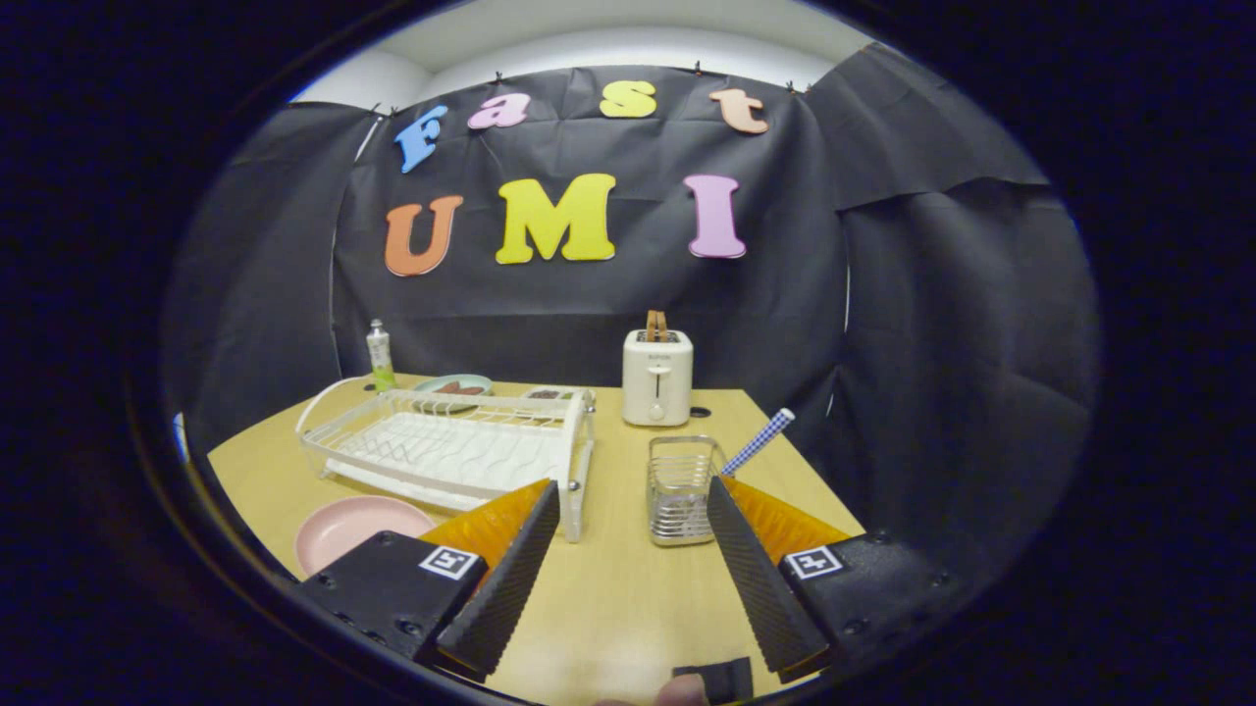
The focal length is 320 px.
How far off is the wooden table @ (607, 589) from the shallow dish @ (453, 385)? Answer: 66.7 centimetres
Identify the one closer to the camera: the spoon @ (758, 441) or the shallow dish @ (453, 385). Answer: The spoon
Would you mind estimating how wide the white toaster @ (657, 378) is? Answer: 11.3 centimetres
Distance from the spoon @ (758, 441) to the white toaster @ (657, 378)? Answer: 29.0 centimetres
